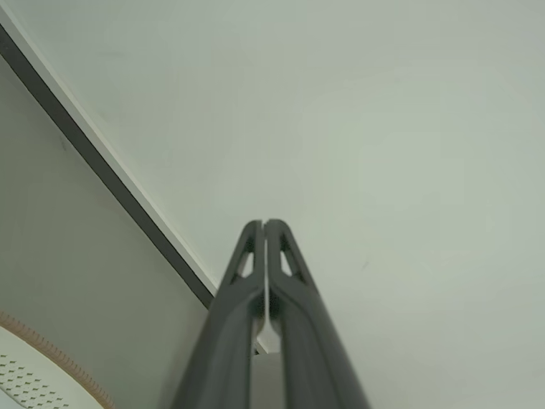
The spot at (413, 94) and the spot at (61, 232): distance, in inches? 25.9 inches
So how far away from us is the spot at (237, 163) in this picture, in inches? 27.1 inches
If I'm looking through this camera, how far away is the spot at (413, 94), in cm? 59.9 centimeters
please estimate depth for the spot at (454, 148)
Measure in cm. 64.6 centimeters
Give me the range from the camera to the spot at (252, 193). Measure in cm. 72.5 centimeters
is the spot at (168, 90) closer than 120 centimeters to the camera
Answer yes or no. Yes
